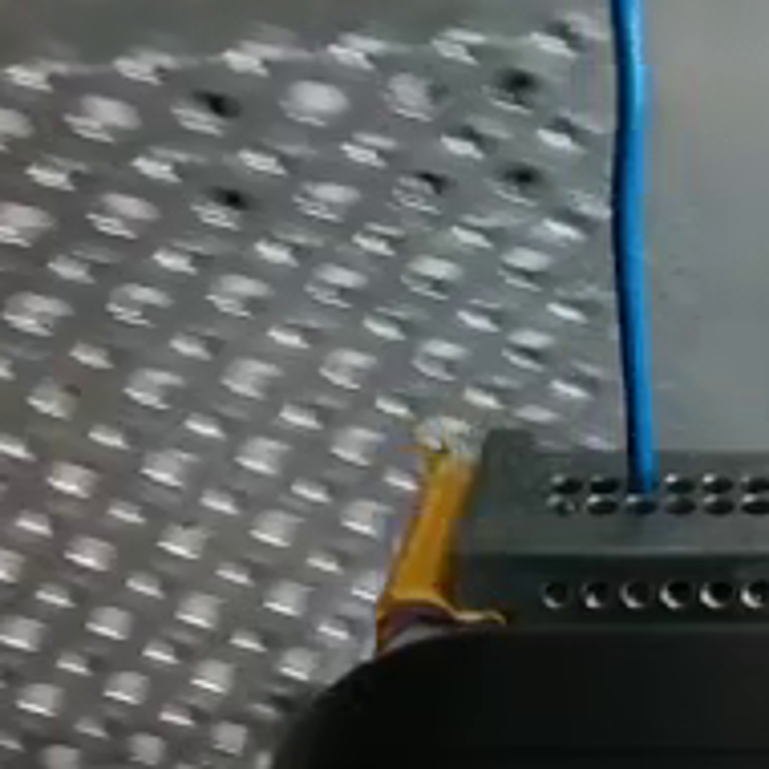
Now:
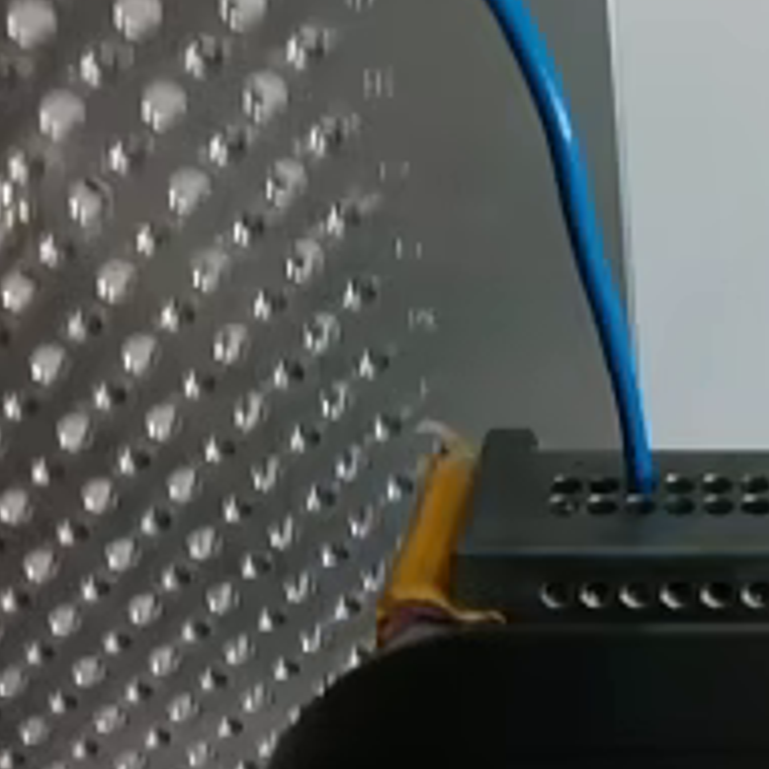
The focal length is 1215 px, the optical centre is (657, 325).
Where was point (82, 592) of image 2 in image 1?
out of view
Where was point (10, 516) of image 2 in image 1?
out of view
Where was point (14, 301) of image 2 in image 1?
out of view
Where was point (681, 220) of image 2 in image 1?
hidden
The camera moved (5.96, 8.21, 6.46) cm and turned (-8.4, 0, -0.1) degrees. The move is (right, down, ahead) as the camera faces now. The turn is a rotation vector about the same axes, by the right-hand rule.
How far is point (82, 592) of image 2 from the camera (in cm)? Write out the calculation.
In image 1: out of view, so can't triangulate
Depth by eye ≈ 31.5 cm
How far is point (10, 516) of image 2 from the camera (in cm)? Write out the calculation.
In image 1: out of view, so can't triangulate
Depth by eye ≈ 29.9 cm
